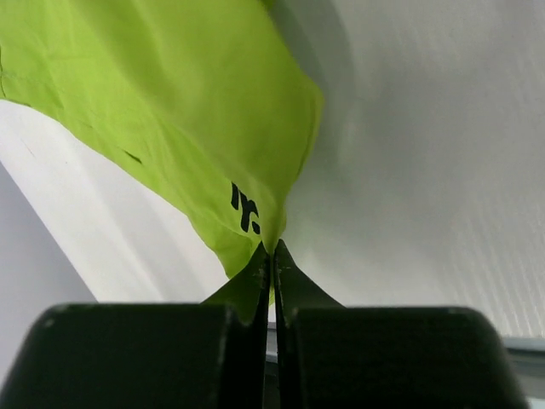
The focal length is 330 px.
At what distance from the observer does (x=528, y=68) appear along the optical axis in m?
0.09

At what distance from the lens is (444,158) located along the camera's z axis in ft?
0.38

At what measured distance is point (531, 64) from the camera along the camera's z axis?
92 mm

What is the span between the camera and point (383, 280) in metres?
0.16

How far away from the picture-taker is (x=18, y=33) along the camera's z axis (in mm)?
247

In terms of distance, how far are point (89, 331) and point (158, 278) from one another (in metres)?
0.30

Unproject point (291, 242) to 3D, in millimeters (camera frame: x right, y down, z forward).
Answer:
(9, 20, 183)

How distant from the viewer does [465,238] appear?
0.412ft

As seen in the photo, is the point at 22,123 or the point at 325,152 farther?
the point at 22,123

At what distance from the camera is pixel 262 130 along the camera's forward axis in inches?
5.42

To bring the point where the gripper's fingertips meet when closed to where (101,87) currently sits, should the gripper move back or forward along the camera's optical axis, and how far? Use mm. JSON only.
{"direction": "forward", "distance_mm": 68}

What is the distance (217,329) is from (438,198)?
0.372 ft

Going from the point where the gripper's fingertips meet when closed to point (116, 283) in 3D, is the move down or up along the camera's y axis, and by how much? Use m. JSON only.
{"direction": "down", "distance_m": 0.075}

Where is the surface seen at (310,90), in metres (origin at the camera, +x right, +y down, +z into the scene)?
(0.014, -0.044, 0.129)

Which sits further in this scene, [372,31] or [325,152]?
[325,152]

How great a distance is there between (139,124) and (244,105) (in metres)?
0.10

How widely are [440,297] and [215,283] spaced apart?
0.533ft

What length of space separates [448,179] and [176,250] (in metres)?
0.21

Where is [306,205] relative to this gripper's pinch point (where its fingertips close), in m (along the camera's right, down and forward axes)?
(0.017, -0.017, 0.015)

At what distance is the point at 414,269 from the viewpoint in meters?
0.14

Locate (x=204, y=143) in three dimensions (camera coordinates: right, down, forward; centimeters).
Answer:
(-3.2, -2.8, 15.2)

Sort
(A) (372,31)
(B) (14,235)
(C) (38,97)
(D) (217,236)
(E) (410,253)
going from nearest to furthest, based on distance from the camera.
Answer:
(A) (372,31) < (E) (410,253) < (D) (217,236) < (C) (38,97) < (B) (14,235)

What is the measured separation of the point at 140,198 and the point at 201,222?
8.8cm

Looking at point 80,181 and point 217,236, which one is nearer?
point 217,236

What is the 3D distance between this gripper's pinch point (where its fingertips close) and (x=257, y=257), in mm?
31

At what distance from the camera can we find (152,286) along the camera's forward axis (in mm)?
331

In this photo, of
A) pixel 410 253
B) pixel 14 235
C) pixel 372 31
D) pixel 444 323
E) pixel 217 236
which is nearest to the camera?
pixel 444 323
